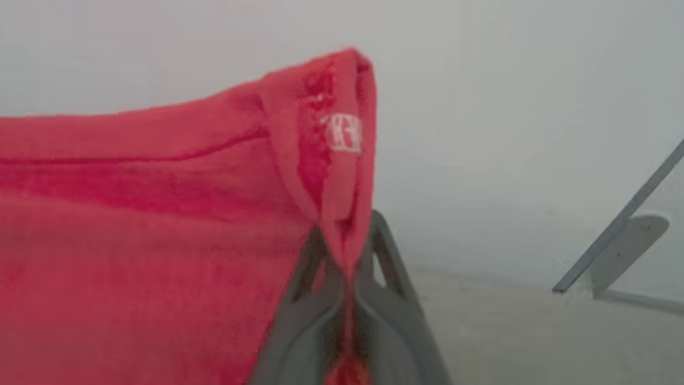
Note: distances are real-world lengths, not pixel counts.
Work out how far the point at (458, 179) is from the point at (515, 23).
=> About 6in.
What is the distance between the camera and the point at (153, 59)?
=> Depth: 14in.
Looking at this photo, is the point at (515, 23) farther from the camera than the point at (458, 179)?
=> no
